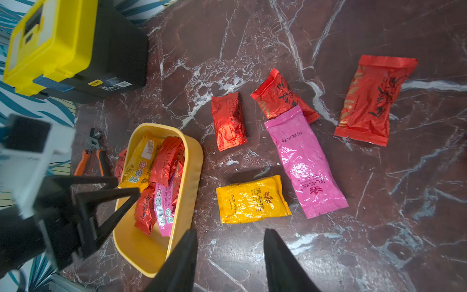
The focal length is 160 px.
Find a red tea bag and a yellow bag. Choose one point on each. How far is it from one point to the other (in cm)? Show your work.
Red tea bag: at (274, 96), depth ~ 25.0 cm
Yellow bag: at (250, 202), depth ~ 24.7 cm
Gap in the image plane ~ 15.4 cm
Depth gap = 25.0 - 24.7 = 0.3 cm
Distance = sqrt(gap in the image plane**2 + depth gap**2) = sqrt(15.4**2 + 0.3**2) = 15.4 cm
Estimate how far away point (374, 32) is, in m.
0.229
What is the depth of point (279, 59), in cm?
28.6
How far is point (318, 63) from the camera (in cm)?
25.8
